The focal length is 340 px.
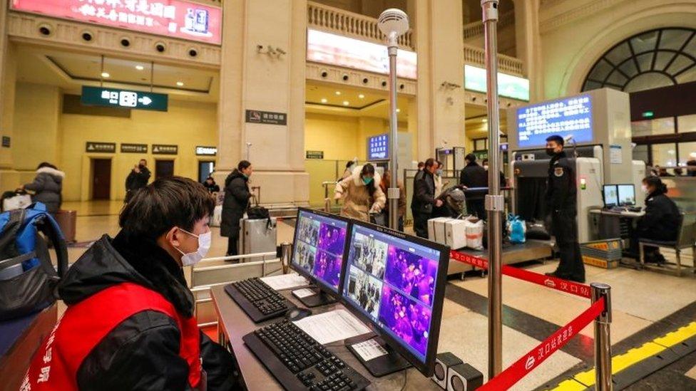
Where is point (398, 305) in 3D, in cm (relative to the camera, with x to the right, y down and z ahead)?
(17, 36, 112)

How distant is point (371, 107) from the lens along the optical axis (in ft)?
46.4

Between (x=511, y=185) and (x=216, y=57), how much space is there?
23.6 feet

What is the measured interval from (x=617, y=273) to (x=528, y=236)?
3.98 feet

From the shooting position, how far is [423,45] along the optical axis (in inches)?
428

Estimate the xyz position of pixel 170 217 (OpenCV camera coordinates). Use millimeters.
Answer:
(-532, 66, 1014)

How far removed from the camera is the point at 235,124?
821cm

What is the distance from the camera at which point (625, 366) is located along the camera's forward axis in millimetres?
2189

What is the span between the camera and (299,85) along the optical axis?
8992 millimetres

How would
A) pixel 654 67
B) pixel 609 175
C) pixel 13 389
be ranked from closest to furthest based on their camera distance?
pixel 13 389 < pixel 609 175 < pixel 654 67

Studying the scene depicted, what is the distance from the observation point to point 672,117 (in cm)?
988

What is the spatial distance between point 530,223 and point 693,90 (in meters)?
8.32

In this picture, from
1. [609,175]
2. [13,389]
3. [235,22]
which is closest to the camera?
[13,389]

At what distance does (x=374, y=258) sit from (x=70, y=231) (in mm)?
6567

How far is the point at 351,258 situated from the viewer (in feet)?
4.76

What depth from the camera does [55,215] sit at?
548cm

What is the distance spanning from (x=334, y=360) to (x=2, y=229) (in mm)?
2211

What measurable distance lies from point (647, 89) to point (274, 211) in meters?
11.9

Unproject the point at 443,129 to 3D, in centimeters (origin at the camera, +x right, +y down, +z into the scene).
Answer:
(308, -212, 1091)

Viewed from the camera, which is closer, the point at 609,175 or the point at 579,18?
the point at 609,175

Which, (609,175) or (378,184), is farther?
(609,175)

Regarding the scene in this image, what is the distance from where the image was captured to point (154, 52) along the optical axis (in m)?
7.56

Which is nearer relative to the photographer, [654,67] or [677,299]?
[677,299]
